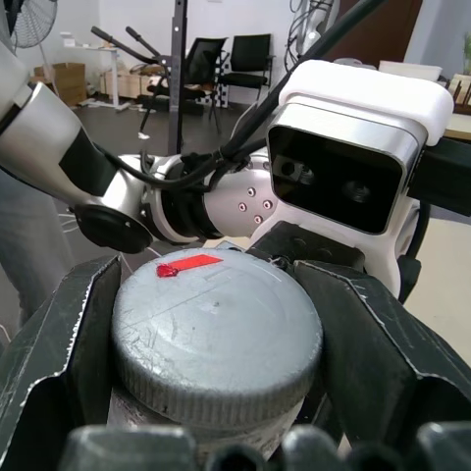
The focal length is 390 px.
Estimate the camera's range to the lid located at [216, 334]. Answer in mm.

76 mm

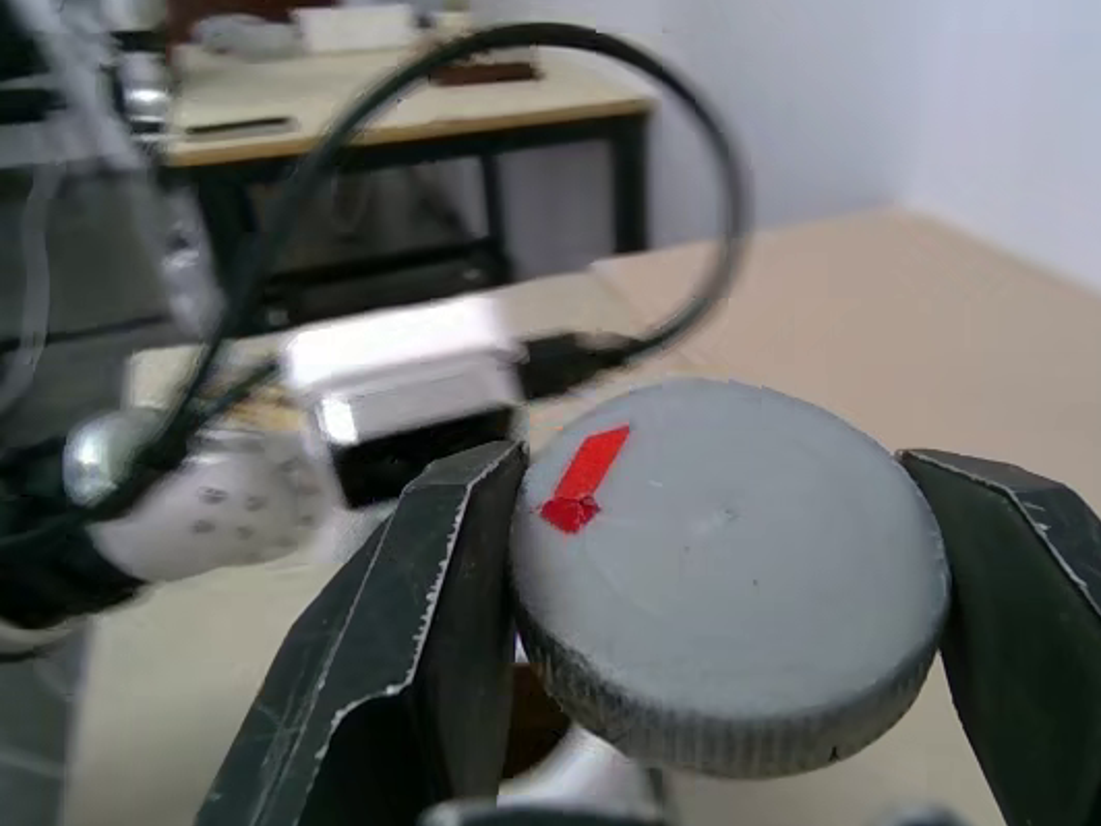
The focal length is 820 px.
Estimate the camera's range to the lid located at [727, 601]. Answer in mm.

79 mm

